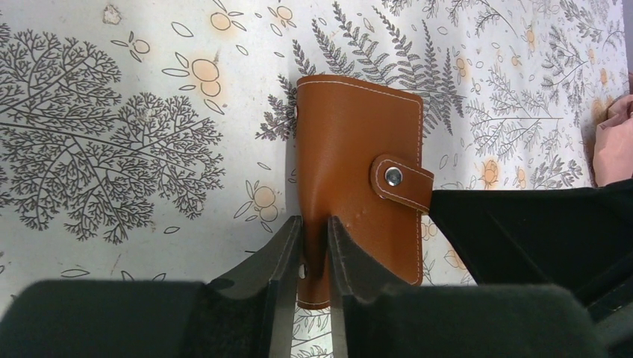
Operator: What's the spatial distance between the point at (605, 92) and the point at (239, 268)? Answer in cm.
Robot: 47.9
Operator: Straight-line distance, the point at (30, 126) to the point at (361, 136)? Answer in cm.
Robot: 12.6
Operator: Give me the range from the camera to the point at (453, 76). Answer in cm.
Robot: 22.4
Operator: What's the camera's distance to the point at (605, 92)? Answer in cm.
Robot: 37.4
Operator: I need the actual distance from the point at (453, 76) to the point at (447, 173), not the on-screen one. Answer in cm.
Robot: 7.0
Operator: Figure out whether the point at (447, 173) or the point at (361, 136) is nearer the camera.
Robot: point at (361, 136)
